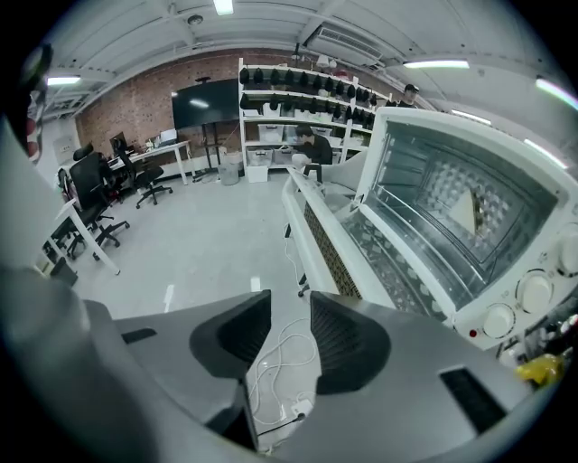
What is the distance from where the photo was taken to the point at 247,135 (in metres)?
2.34

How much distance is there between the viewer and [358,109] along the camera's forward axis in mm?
2053

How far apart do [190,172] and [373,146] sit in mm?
3500

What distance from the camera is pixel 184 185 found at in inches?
83.67

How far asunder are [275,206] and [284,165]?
4.086ft

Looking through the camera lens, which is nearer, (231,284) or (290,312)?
(290,312)

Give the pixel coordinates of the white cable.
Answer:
(281, 362)

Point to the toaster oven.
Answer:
(470, 181)

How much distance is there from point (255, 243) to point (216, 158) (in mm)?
2441

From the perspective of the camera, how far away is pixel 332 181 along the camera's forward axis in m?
0.92

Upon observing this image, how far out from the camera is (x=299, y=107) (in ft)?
6.17

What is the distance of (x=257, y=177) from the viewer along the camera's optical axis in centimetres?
224.9

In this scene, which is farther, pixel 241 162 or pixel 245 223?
pixel 241 162

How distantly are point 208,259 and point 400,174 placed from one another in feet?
4.18

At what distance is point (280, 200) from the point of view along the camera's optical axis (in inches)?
70.53

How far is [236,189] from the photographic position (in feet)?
6.59

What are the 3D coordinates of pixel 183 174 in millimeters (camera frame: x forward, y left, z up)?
(2057, 2003, 940)

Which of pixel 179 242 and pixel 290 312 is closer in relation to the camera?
pixel 290 312

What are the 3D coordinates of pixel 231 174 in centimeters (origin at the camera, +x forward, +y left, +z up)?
(209.1, 100.2, 84.5)
